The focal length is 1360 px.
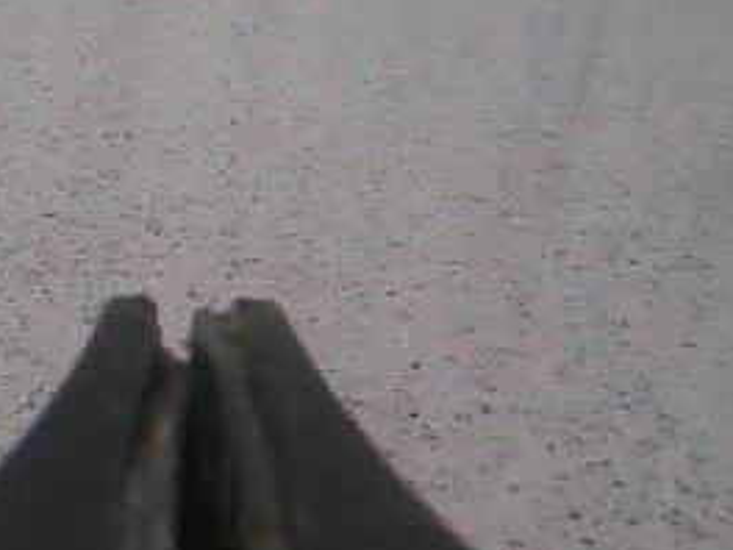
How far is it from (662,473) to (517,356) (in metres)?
0.046

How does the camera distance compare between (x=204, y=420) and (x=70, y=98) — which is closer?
(x=204, y=420)

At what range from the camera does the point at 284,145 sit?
0.421 meters

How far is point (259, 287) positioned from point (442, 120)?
13.9 centimetres

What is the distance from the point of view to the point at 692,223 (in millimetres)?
410

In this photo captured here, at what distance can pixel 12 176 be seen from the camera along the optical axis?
0.379 m

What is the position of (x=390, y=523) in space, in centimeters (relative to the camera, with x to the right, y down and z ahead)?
(0.1, 1.5, 8.6)

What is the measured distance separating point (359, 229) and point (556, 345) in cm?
6.8

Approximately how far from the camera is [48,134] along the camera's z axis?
40.7cm

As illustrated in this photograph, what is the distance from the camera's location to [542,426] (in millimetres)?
306

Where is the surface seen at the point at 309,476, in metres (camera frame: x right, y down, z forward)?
(-0.004, 0.013, 0.090)

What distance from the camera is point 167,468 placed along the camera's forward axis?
100 mm

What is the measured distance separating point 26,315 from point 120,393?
0.731ft

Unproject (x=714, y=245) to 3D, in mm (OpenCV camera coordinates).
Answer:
(97, -9, 399)

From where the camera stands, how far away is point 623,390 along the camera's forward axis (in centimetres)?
32.3

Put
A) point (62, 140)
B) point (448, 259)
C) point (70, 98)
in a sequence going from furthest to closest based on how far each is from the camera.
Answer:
point (70, 98) → point (62, 140) → point (448, 259)

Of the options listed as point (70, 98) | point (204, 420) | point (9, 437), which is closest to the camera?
point (204, 420)

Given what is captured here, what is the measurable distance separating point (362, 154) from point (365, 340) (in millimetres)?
112

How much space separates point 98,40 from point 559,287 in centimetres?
21.3

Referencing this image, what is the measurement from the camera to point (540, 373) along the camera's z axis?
32.4cm

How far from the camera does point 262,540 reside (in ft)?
0.285

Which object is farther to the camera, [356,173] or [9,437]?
[356,173]

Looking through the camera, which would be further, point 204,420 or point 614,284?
point 614,284
